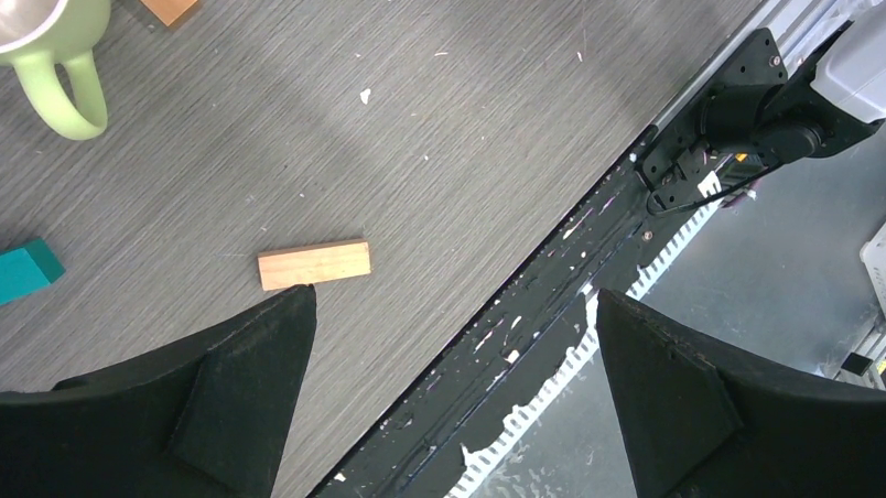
Would it be wrong to deny that the teal block at <29, 269> is to the right of the rectangular wooden block at <317, 263>, from the camera's perspective?
No.

Going by the picture, should the teal block at <29, 269> be shifted right or left to make it more off-centre?
Left.

